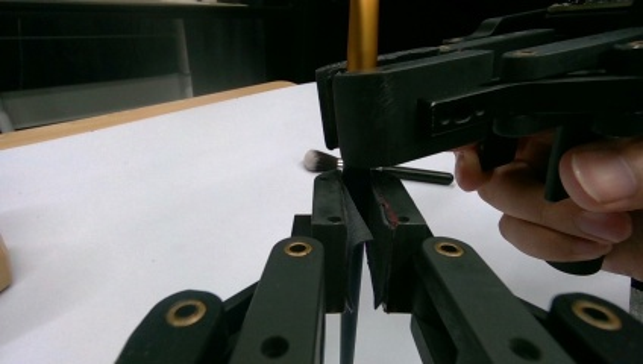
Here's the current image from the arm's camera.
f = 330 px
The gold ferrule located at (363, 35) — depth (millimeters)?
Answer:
96
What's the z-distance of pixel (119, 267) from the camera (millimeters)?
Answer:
214
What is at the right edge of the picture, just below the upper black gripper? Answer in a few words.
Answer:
A person's hand
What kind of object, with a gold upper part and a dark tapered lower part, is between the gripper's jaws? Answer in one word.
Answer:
Brush
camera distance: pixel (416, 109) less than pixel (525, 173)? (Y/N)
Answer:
Y
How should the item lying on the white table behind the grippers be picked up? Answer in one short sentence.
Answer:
Grasp it by its black handle so the soft bristles aren't crushed.
